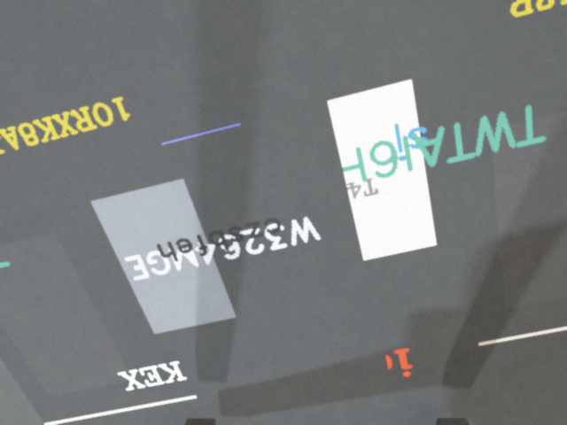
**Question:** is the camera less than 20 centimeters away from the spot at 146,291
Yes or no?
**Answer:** yes

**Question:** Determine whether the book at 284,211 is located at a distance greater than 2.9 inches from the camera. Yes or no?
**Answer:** yes

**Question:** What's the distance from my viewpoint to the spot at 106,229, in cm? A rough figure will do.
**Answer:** The camera is 11 centimeters from the spot at 106,229.

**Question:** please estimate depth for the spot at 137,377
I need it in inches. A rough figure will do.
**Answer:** About 5 inches.

